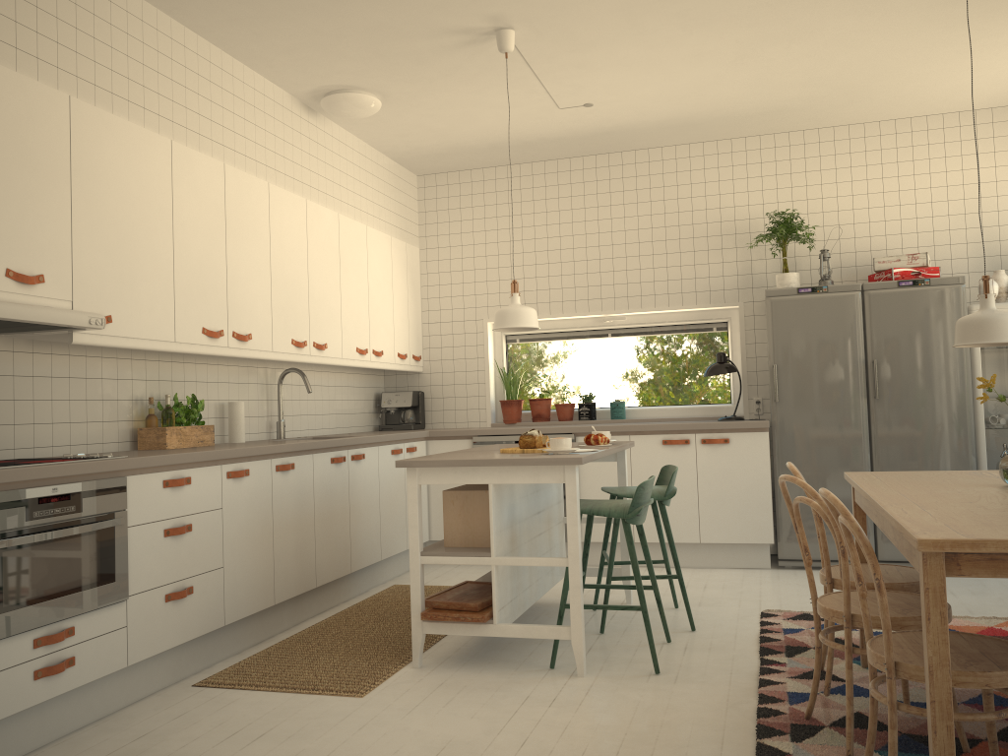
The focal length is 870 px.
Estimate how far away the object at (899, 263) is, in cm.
552.0
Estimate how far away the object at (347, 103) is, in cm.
508.0
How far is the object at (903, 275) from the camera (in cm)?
551.3
